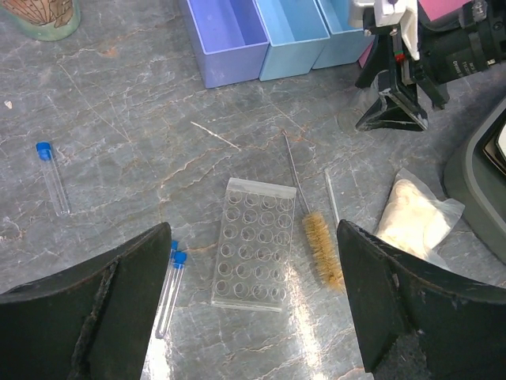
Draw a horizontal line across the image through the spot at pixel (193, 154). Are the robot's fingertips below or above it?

In the image, the robot's fingertips are below the spot at pixel (193, 154).

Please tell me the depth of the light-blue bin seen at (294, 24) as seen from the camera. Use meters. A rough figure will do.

Maybe 0.42 m.

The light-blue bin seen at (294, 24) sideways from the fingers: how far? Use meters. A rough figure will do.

Should be 0.05 m right.

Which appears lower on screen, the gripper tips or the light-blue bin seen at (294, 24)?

The gripper tips are lower in the picture.

